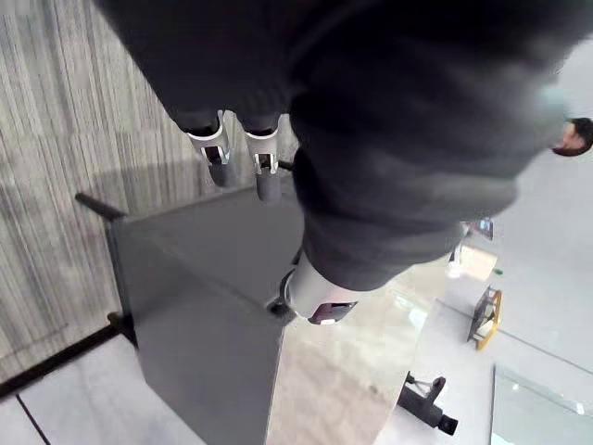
Operator: Please determine whether pixel (182, 34) is closer to the camera than pixel (34, 83).
[A] No [B] Yes
Robot: B
Operator: Please determine whether pixel (69, 159) is closer to the camera than pixel (363, 257).
[A] No [B] Yes
Robot: A
Operator: Please determine whether pixel (100, 158) is closer to the camera than pixel (58, 17).
[A] No [B] Yes
Robot: A
Operator: Where along the depth axis is pixel (51, 69), counting from the camera?
[A] 20.5 inches [B] 12.1 inches [C] 34.8 inches
Robot: A
Operator: What's the as-the-crow-flies distance from pixel (51, 69) to pixel (363, 257)?
[A] 29.2 inches [B] 62.3 inches
Robot: A
